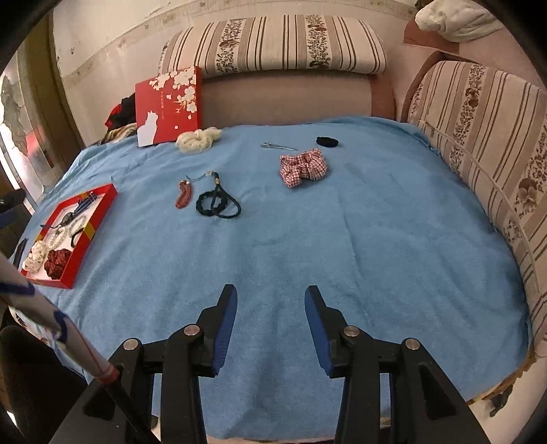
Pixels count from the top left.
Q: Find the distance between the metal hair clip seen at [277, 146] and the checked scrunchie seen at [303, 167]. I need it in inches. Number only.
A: 6.0
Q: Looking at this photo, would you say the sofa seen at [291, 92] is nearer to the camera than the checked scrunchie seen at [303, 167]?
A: nope
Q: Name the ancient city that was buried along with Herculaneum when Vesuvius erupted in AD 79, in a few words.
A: Pompeii
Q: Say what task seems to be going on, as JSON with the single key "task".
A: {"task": "tidying hair accessories into a box"}
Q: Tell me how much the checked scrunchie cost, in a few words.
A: Can't tell from the photo.
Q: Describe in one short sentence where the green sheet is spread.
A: The sheet is blue, not green, and it's spread over the seat of the sofa or bed.
